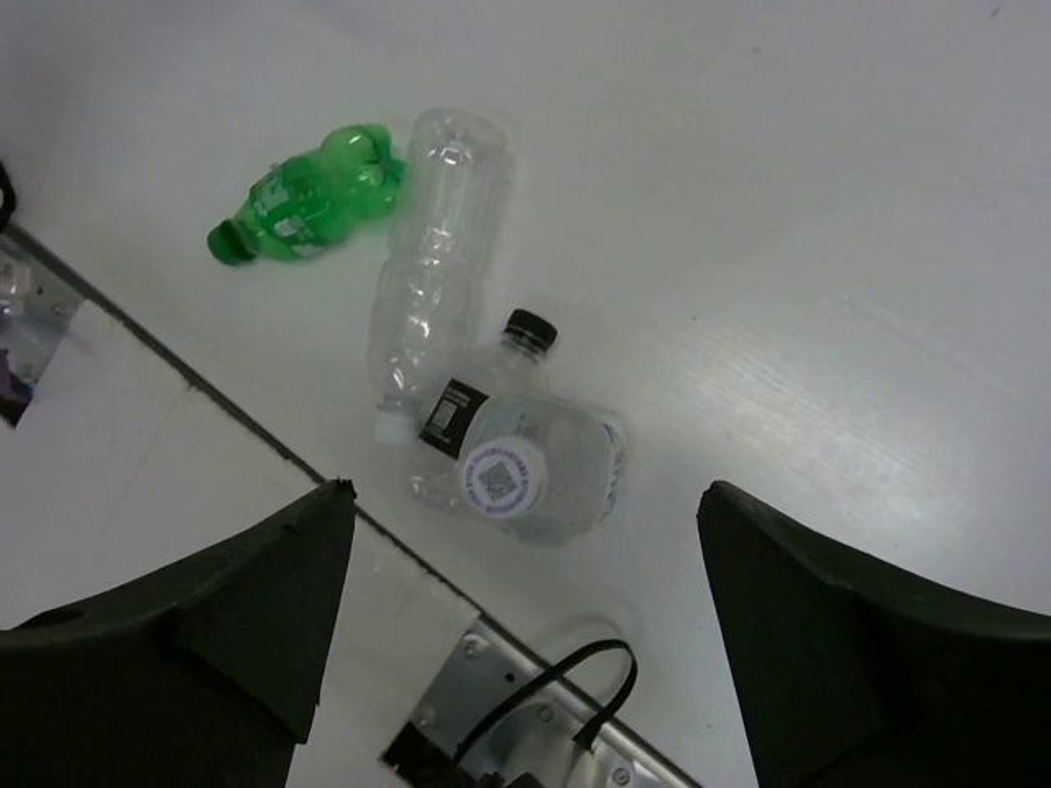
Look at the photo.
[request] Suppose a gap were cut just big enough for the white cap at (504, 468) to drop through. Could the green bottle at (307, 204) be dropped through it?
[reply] no
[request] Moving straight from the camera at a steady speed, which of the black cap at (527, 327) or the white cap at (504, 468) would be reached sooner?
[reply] the white cap
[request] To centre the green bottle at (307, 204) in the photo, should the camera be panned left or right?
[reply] left
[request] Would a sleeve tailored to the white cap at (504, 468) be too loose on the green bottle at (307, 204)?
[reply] no
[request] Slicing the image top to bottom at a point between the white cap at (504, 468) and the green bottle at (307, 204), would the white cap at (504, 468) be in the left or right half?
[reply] right
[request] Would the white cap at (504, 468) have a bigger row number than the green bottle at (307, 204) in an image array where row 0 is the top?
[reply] yes
